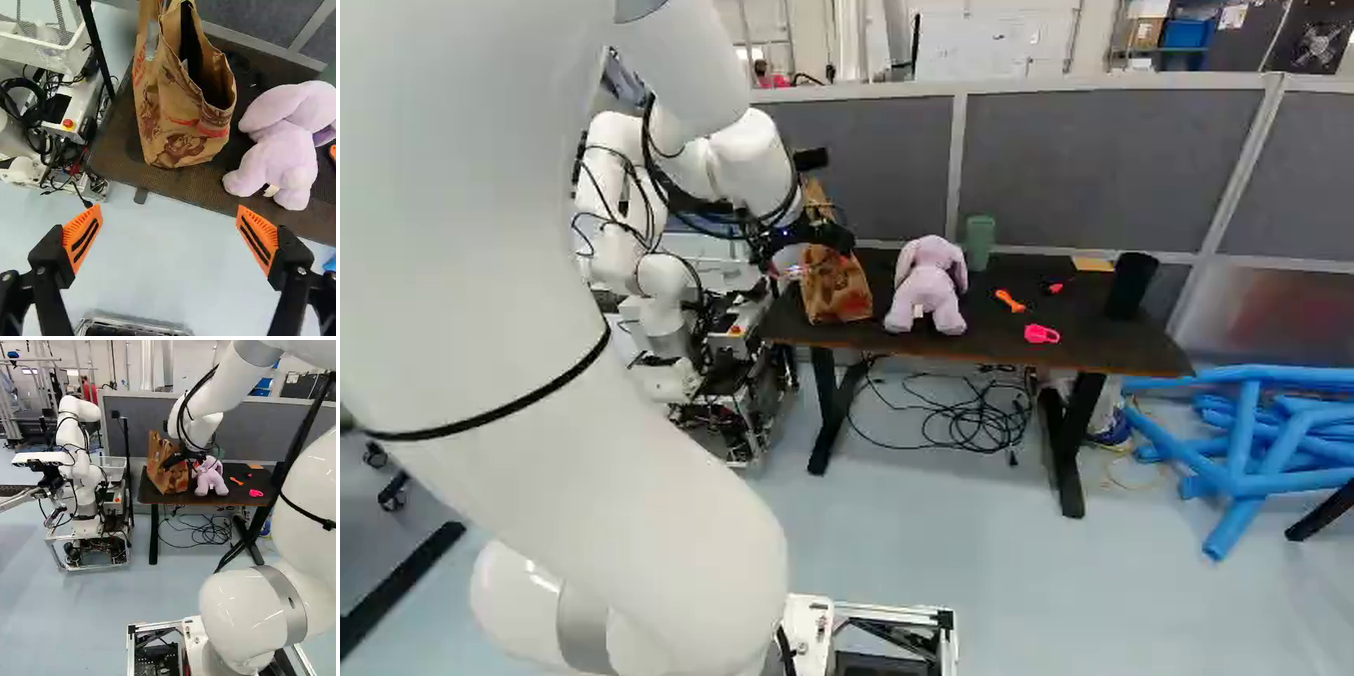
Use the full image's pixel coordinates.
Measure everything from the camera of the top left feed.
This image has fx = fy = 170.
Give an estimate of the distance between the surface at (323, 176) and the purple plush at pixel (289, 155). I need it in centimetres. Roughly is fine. 28 cm.
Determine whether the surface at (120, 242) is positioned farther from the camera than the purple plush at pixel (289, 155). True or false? True.
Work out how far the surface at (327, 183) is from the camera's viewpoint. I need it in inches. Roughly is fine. 20 in.
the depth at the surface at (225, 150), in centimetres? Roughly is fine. 49 cm.
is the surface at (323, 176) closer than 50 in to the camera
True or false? True.
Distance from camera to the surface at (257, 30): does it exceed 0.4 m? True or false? True.
